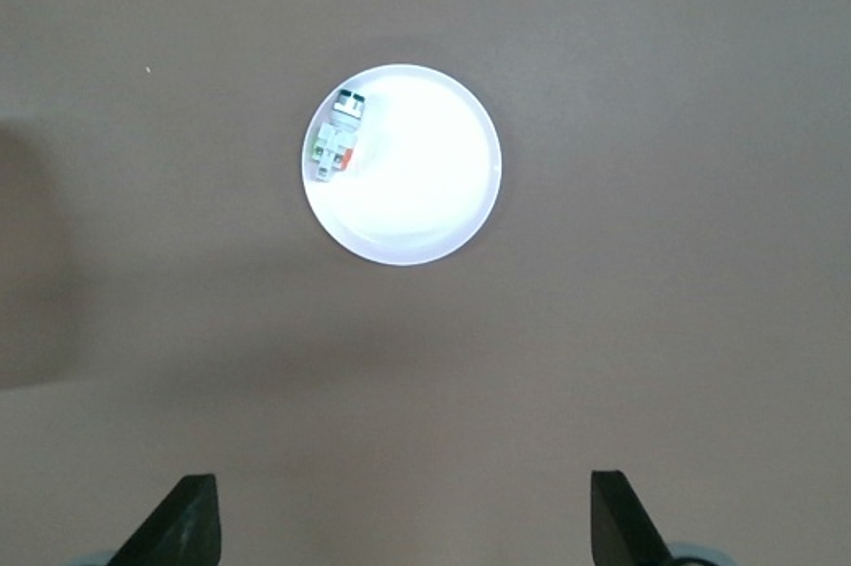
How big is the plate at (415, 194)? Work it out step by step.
Actual size ~ 18.4 cm
Opposite edges: (401, 66), (401, 265)
Size in the image = 265 - 66 = 199 px
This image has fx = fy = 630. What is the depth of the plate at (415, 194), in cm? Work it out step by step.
Depth = focal length * actual size / size in the image = 630 * 18.4 / 199 = 58.3 cm
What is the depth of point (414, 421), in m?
0.639
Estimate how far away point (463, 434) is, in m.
0.643
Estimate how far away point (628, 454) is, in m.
0.651
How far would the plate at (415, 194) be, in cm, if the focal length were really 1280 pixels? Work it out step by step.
Depth = focal length * actual size / size in the image = 1280 * 18.4 / 199 = 118.4 cm
